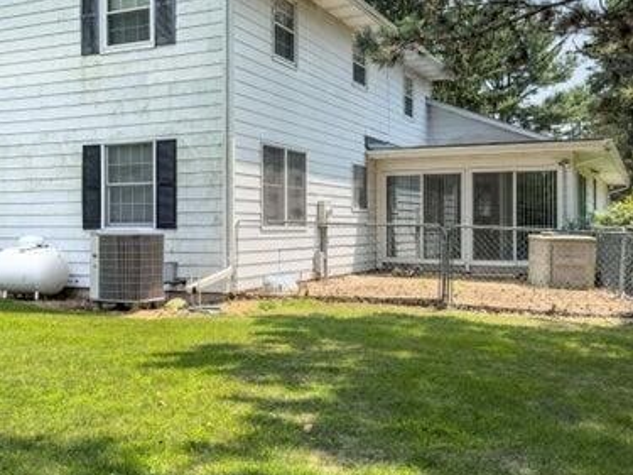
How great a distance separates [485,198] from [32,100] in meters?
8.88

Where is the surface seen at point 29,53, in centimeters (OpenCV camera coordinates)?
(-444, -285, 1083)

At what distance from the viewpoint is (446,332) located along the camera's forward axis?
786 cm

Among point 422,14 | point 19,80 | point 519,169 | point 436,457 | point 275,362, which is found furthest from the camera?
point 519,169

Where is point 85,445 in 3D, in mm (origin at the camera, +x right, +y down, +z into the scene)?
(-1212, 1086, 3813)

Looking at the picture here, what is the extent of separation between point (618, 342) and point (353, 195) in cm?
741

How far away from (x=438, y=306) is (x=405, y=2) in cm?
398

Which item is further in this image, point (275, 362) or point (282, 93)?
point (282, 93)

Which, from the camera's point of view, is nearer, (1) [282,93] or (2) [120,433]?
(2) [120,433]

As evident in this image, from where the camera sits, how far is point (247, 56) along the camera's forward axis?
10.2m

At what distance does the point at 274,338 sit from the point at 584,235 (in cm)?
688

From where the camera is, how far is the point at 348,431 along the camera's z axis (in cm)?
432

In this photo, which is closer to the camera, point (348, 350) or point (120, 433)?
point (120, 433)

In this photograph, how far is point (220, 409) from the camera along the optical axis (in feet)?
15.1

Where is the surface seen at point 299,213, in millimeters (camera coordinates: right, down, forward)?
(-289, -392, 12044)

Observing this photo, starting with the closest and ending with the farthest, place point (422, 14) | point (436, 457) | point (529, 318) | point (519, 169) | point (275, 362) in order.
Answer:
point (436, 457)
point (275, 362)
point (422, 14)
point (529, 318)
point (519, 169)

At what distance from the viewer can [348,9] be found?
12852mm

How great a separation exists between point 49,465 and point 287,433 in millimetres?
1328

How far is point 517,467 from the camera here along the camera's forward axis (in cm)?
389

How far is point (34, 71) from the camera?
10.8 m

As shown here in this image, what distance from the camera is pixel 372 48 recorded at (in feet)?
24.5

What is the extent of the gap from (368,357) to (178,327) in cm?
236

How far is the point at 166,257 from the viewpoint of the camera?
32.9 ft
